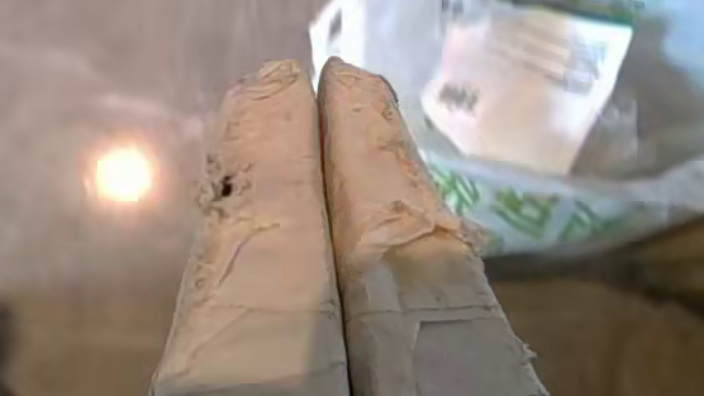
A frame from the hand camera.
Could you estimate how far pixel x=136, y=228 is from the camera? Report lengths in centimetres.
Answer: Its depth is about 62.3 cm.
In terms of distance to the camera, which is greater: pixel x=44, y=157 or pixel x=666, y=86?
Answer: Pixel x=44, y=157 is the farther one.
Depth to pixel x=76, y=380, please. Report lengths in centimetres.
Answer: 60.6 cm or so.
